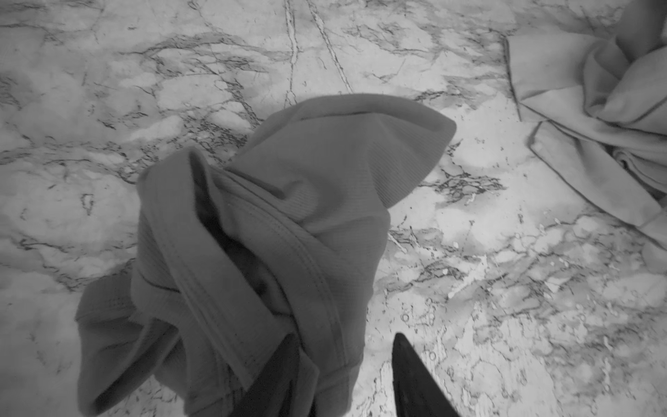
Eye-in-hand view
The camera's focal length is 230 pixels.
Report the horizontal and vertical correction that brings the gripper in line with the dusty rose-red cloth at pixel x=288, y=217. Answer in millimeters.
left by 27, then up by 31

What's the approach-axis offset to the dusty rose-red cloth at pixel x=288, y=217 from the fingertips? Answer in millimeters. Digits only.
48

